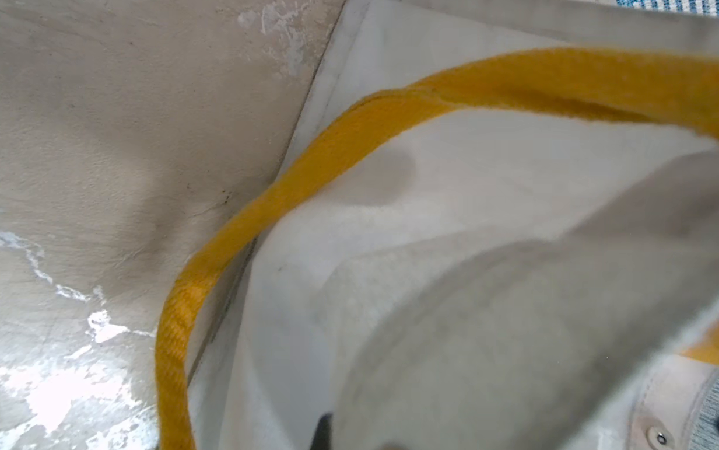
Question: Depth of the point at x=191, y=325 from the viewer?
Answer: 19.2 cm.

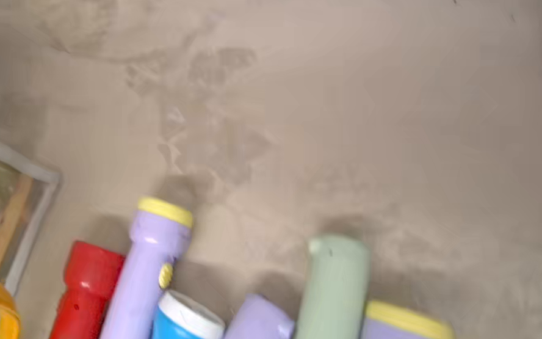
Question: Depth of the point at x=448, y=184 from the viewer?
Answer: 33.3 cm.

